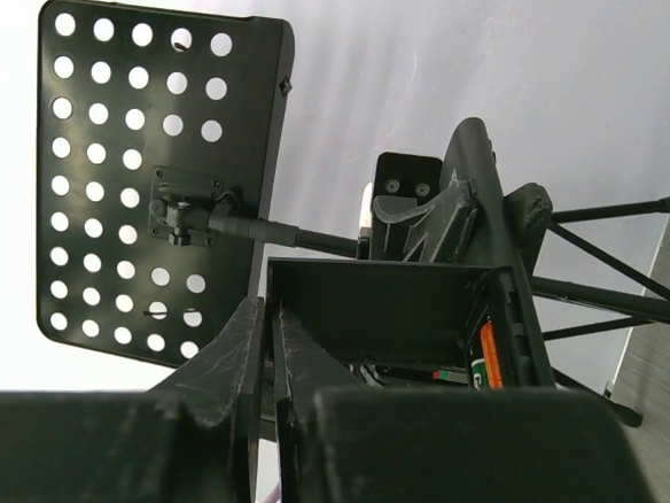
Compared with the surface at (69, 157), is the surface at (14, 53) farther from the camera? Yes.
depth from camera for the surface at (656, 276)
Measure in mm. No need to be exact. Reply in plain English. The depth is 569 millimeters.
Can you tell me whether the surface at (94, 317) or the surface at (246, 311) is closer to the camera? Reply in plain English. The surface at (246, 311).
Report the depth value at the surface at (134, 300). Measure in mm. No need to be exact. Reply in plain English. I'd estimate 566 millimeters.
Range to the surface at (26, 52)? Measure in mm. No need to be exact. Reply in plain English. The camera is 628 millimeters from the surface at (26, 52).
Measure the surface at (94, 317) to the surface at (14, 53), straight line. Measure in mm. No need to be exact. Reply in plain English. About 385 millimeters.
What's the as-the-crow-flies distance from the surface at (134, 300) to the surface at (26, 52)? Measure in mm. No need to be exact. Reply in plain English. roughly 380 millimeters
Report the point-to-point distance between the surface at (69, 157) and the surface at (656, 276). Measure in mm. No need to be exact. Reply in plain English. About 655 millimeters, straight-line.
